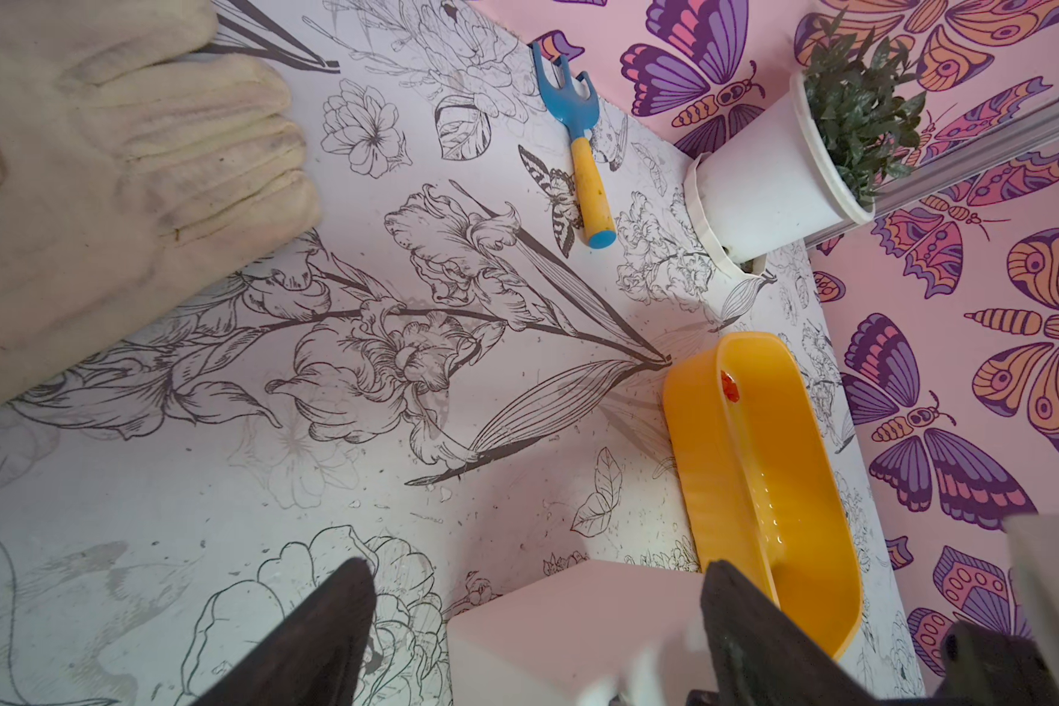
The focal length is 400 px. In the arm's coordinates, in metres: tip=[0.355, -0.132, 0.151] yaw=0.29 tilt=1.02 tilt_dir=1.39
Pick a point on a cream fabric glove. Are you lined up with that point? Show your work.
Cream fabric glove: pixel (145, 181)
Going straight down, the gripper lands at: (372, 557)
Offset right in the picture ≈ -0.123 m
Offset up in the picture ≈ 0.144 m
Picture right, in the arm's axes = (cos(yaw), sin(yaw)) = (cos(0.29), sin(0.29)) = (0.958, 0.286)
Picture up, in the arm's axes = (-sin(yaw), cos(yaw)) = (-0.286, 0.958)
Move = offset right × picture right + offset up × picture up = -0.123 × (0.958, 0.286) + 0.144 × (-0.286, 0.958) = (-0.159, 0.103) m
Target = tip + move = (0.355, -0.132) + (-0.159, 0.103) = (0.196, -0.029) m
Distance to move = √((-0.159)² + 0.103²) = 0.189 m
Lined up (within 0.02 m)? 0.189 ≥ 0.02, so no
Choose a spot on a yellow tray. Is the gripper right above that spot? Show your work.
Yellow tray: pixel (747, 424)
Going straight down, the gripper lands at: (372, 557)
Offset right in the picture ≈ 0.374 m
Offset up in the picture ≈ 0.113 m
Picture right, in the arm's axes = (cos(yaw), sin(yaw)) = (cos(0.29), sin(0.29)) = (0.958, 0.286)
Picture up, in the arm's axes = (-sin(yaw), cos(yaw)) = (-0.286, 0.958)
Move = offset right × picture right + offset up × picture up = 0.374 × (0.958, 0.286) + 0.113 × (-0.286, 0.958) = (0.326, 0.215) m
Target = tip + move = (0.355, -0.132) + (0.326, 0.215) = (0.681, 0.083) m
Distance to move = √(0.326² + 0.215²) = 0.391 m
Lined up (within 0.02 m)? 0.391 ≥ 0.02, so no
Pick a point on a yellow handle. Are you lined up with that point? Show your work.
Yellow handle: pixel (590, 189)
Going straight down, the gripper lands at: (372, 557)
Offset right in the picture ≈ 0.136 m
Offset up in the picture ≈ 0.275 m
Picture right, in the arm's axes = (cos(yaw), sin(yaw)) = (cos(0.29), sin(0.29)) = (0.958, 0.286)
Picture up, in the arm's axes = (-sin(yaw), cos(yaw)) = (-0.286, 0.958)
Move = offset right × picture right + offset up × picture up = 0.136 × (0.958, 0.286) + 0.275 × (-0.286, 0.958) = (0.052, 0.302) m
Target = tip + move = (0.355, -0.132) + (0.052, 0.302) = (0.407, 0.170) m
Distance to move = √(0.052² + 0.302²) = 0.306 m
Lined up (within 0.02 m)? 0.306 ≥ 0.02, so no
